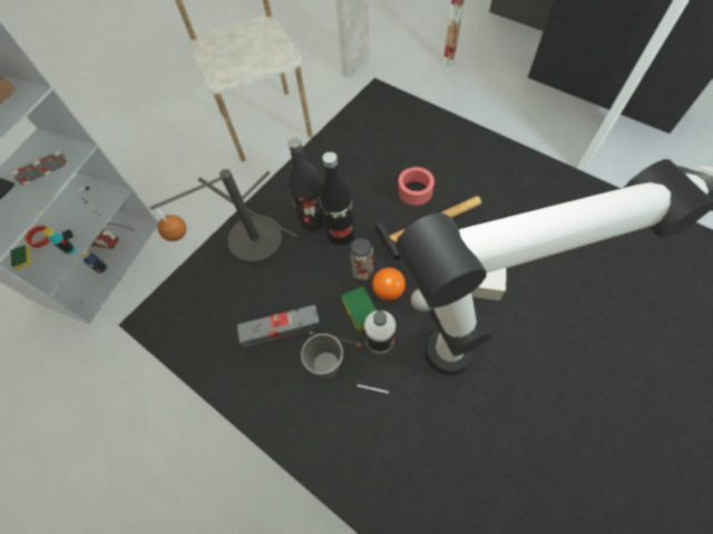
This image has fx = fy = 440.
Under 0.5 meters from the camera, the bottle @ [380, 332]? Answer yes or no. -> No.
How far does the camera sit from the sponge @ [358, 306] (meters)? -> 1.064
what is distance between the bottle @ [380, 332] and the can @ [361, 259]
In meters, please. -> 0.183
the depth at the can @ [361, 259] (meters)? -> 1.033
